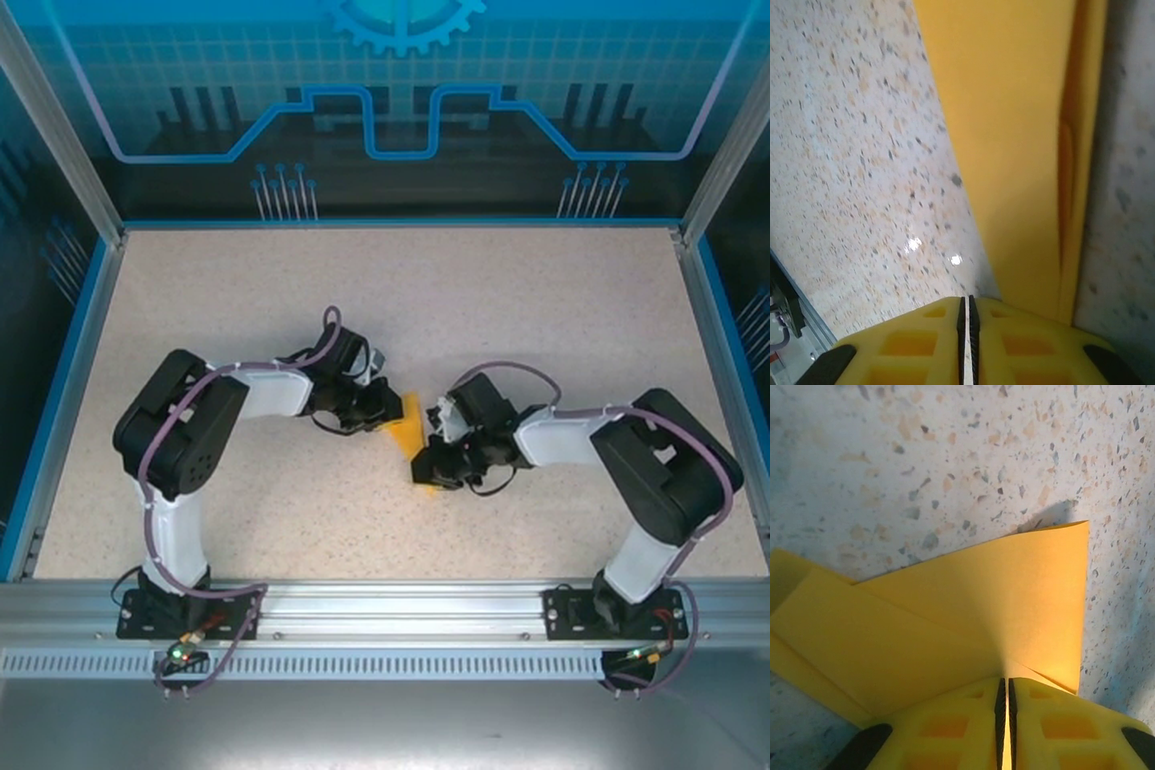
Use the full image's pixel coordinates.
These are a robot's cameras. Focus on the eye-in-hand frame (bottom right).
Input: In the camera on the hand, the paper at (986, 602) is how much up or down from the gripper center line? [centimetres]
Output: The paper at (986, 602) is 3.2 cm up.
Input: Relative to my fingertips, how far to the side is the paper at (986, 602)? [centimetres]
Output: Roughly 0.5 cm to the left for the paper at (986, 602).
